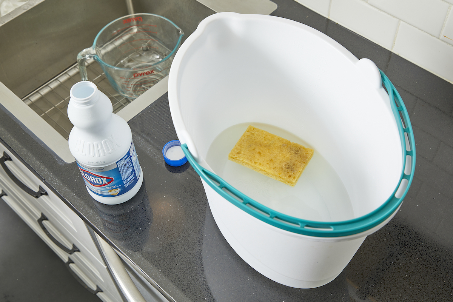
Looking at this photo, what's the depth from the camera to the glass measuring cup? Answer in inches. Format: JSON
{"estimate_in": 45}

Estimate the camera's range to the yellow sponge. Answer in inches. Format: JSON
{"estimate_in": 32}

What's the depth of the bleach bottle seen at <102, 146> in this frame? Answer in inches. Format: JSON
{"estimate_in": 28}

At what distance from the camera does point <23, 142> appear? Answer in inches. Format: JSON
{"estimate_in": 34}

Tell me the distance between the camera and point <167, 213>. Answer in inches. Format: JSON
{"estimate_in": 31}

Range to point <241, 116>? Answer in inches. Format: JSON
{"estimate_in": 35}

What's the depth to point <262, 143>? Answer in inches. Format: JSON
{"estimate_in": 33}

